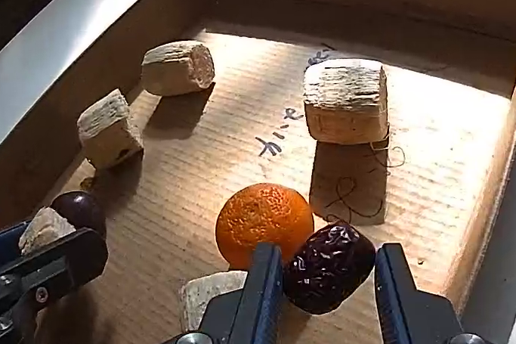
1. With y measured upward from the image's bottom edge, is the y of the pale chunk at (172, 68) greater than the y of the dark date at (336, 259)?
Yes.
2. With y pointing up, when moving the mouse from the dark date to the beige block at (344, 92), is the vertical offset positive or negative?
Positive.
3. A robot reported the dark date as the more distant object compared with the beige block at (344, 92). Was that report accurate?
No.
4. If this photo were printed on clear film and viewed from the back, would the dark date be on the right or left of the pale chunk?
Left.
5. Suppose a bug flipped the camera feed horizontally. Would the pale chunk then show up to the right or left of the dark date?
Right.
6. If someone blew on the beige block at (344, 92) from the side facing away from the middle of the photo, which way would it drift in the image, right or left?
Left.
